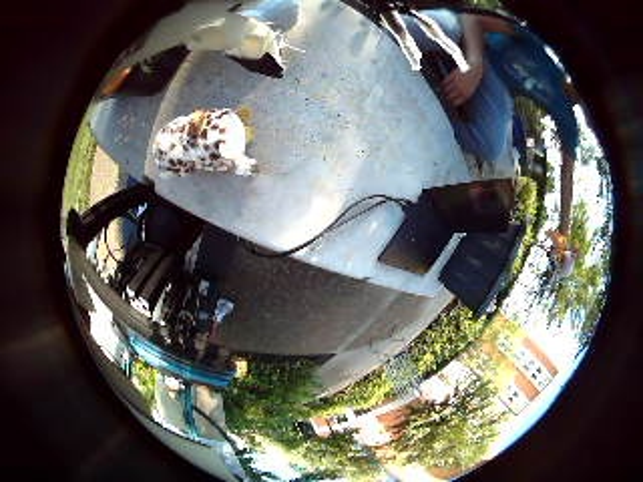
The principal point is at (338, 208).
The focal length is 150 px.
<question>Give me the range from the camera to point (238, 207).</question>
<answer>Point (238, 207) has a depth from the camera of 24.8 cm.</answer>
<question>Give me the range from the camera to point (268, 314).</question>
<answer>Point (268, 314) has a depth from the camera of 100.1 cm.</answer>
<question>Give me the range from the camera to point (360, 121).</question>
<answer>Point (360, 121) has a depth from the camera of 26.3 cm.</answer>
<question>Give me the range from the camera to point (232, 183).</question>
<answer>Point (232, 183) has a depth from the camera of 22.7 cm.</answer>
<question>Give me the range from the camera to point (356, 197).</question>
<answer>Point (356, 197) has a depth from the camera of 32.5 cm.</answer>
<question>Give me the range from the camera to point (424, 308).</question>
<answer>Point (424, 308) has a depth from the camera of 215.9 cm.</answer>
